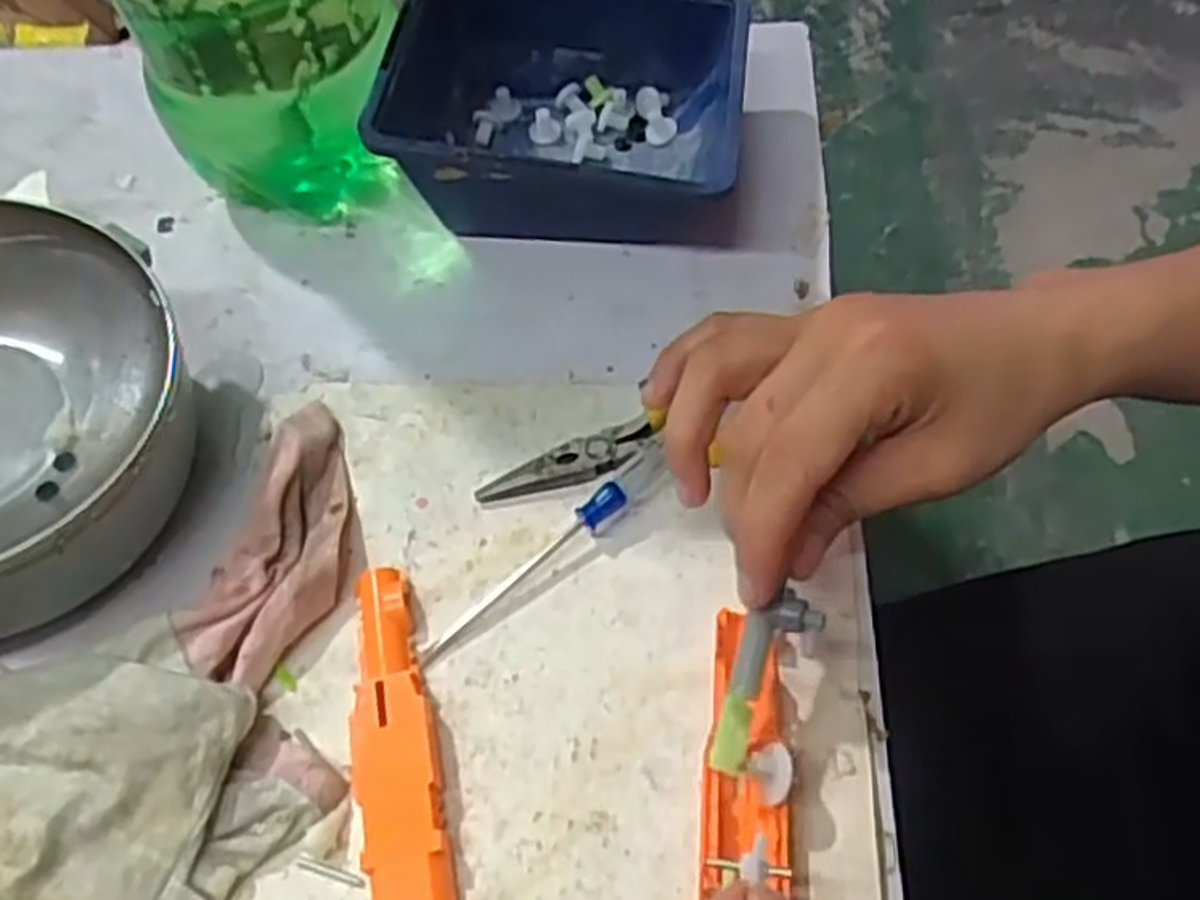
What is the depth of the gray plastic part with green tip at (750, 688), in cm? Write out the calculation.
Edges: (799, 596), (710, 766)
True span ≈ 5.3 cm
Span in pixels = √((799 - 710)² + (766 - 596)²) = 192 px
Focal length ≈ 1050 px
Depth = focal length · true span / span in pixels = 1050 · 5.3 / 192 = 29.0 cm
